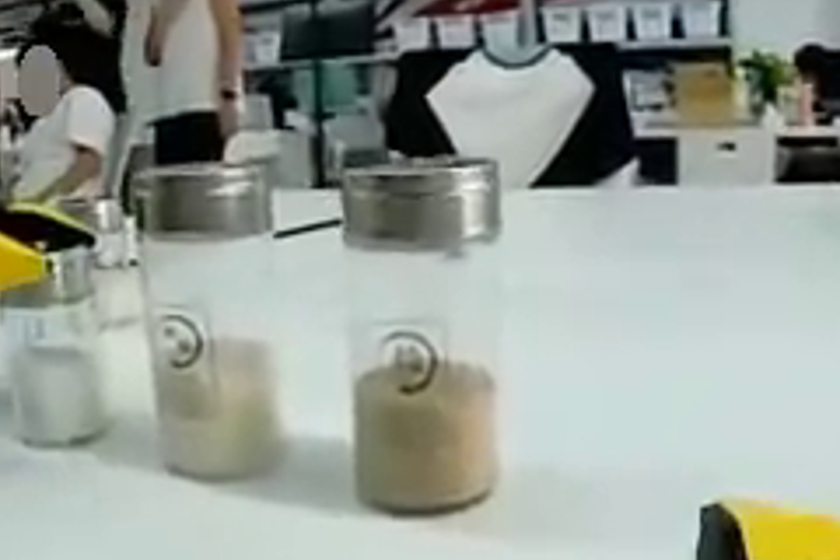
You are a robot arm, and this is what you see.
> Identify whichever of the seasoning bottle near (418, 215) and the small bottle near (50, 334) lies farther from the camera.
the small bottle
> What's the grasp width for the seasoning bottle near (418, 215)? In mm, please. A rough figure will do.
48 mm
